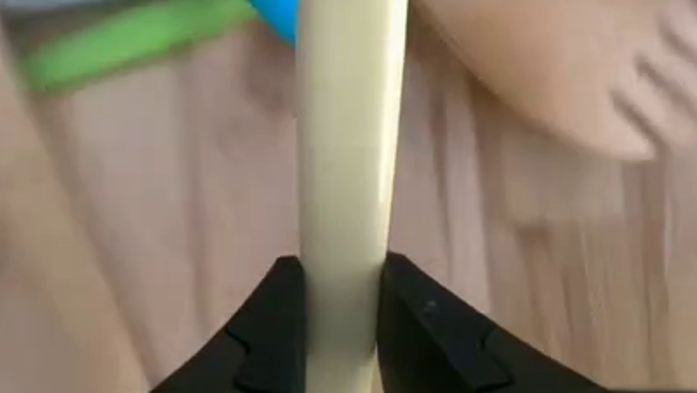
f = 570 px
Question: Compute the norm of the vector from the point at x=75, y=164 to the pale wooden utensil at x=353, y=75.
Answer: 0.142 metres

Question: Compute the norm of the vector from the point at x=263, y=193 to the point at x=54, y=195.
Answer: 0.068 metres

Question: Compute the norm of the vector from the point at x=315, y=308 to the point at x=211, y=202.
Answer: 0.104 metres

